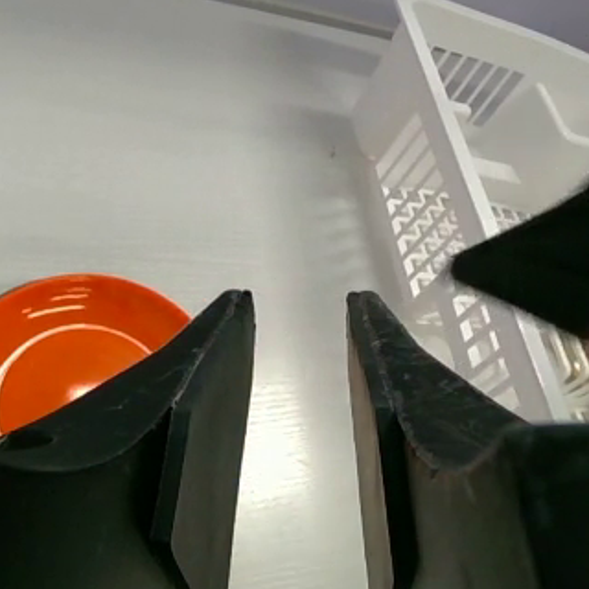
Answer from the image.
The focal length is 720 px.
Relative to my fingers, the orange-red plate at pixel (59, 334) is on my left.
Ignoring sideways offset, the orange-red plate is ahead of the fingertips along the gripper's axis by 134 mm.
